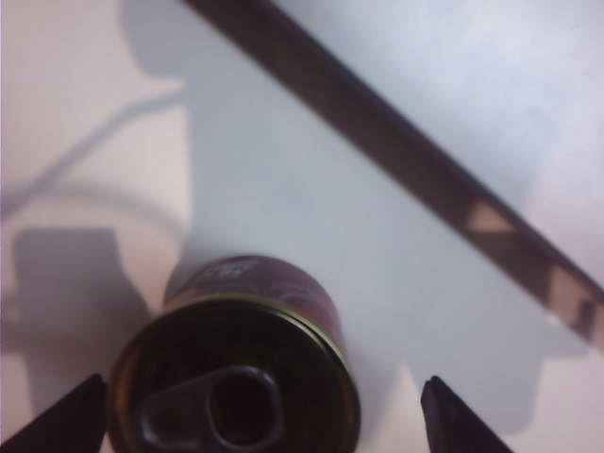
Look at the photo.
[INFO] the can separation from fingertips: 0.8cm
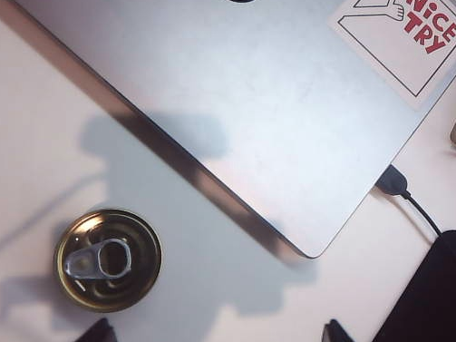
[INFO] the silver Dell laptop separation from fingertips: 20.5cm
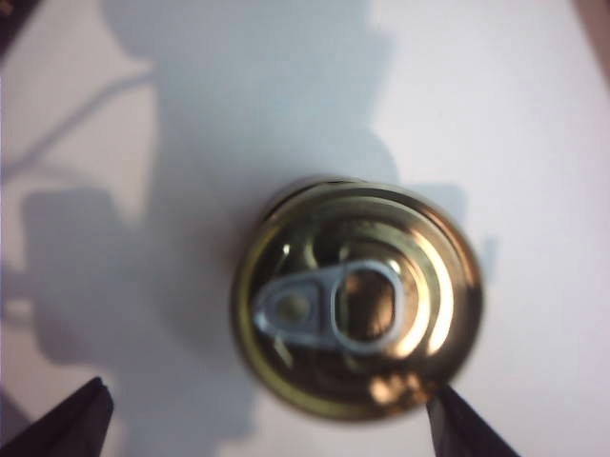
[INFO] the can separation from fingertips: 2.9cm
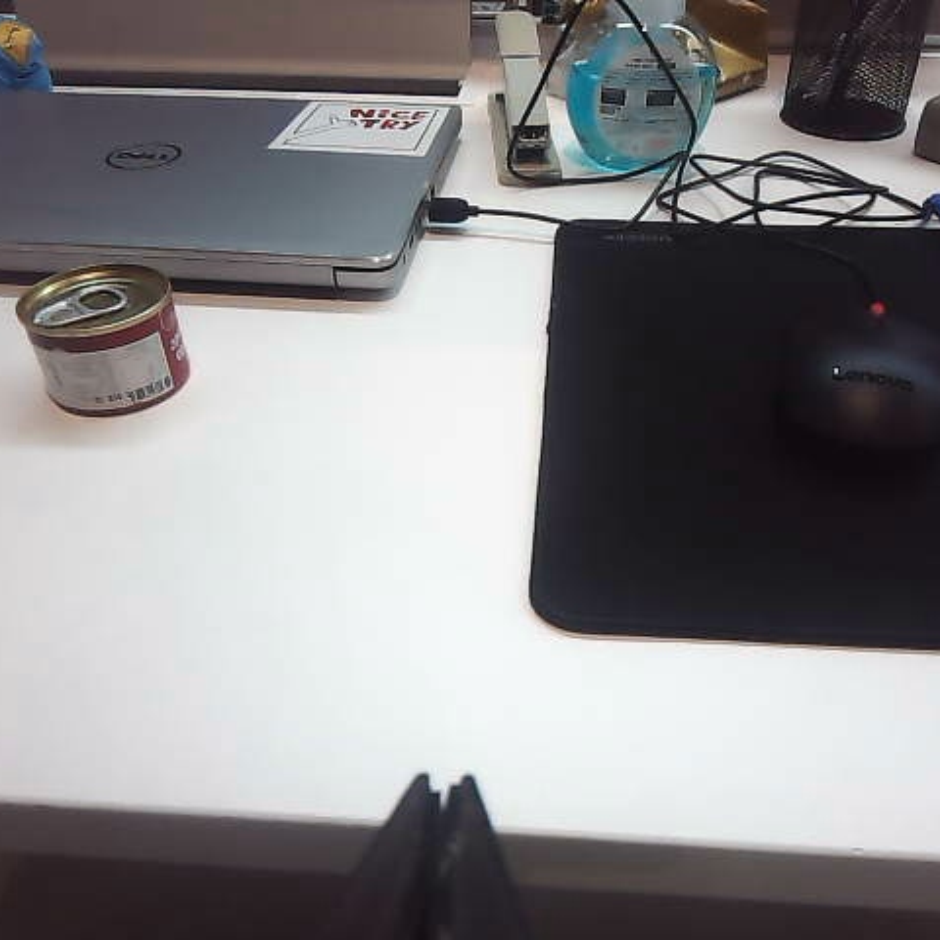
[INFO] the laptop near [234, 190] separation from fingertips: 43.2cm
